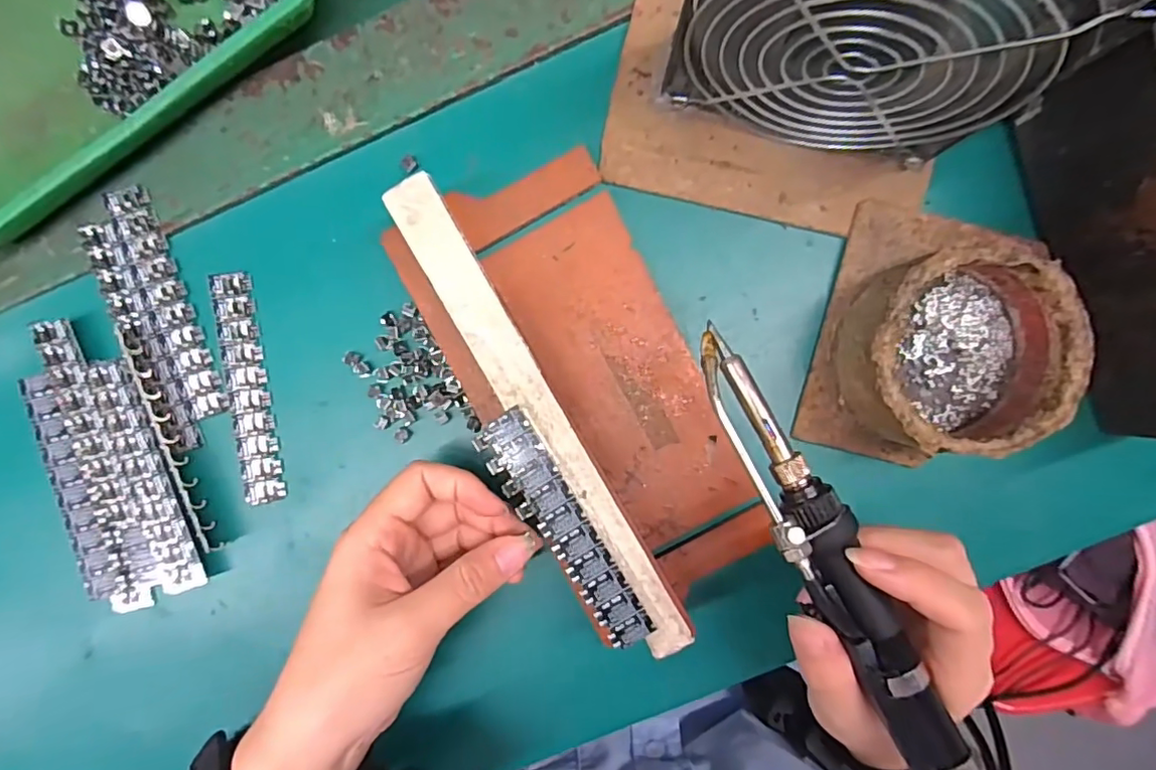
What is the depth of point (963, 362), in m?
0.219
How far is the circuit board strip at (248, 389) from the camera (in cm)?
27.1
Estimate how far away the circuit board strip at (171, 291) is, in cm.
26.6
